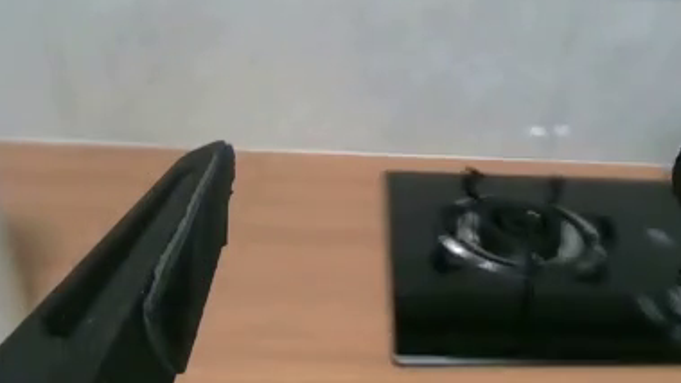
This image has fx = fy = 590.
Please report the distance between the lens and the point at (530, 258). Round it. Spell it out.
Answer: Twenty-nine inches.
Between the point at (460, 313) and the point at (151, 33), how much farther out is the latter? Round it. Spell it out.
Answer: Twelve inches.
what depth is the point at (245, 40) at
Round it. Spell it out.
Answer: Thirty-eight inches.
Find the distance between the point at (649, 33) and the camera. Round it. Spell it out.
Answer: Thirty-eight inches.
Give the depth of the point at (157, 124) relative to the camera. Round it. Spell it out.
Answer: Forty-one inches.
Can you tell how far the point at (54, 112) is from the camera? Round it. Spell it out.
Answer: Forty inches.
